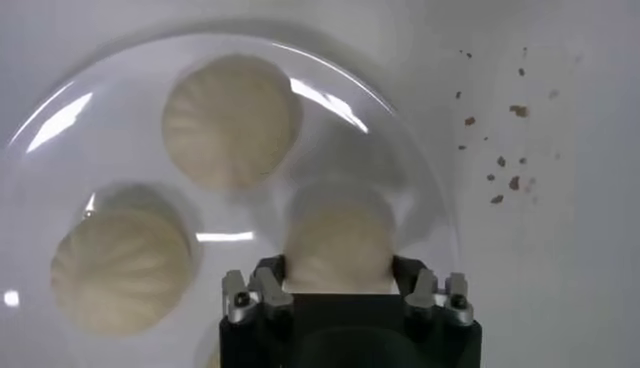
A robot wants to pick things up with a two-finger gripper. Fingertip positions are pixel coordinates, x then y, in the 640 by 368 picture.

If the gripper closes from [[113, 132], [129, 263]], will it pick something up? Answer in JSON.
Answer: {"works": false, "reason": "finger_hits_object"}

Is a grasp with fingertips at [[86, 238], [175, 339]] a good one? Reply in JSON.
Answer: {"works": false, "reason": "finger_hits_object"}

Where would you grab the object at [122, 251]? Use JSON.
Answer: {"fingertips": [[83, 211], [173, 315]]}

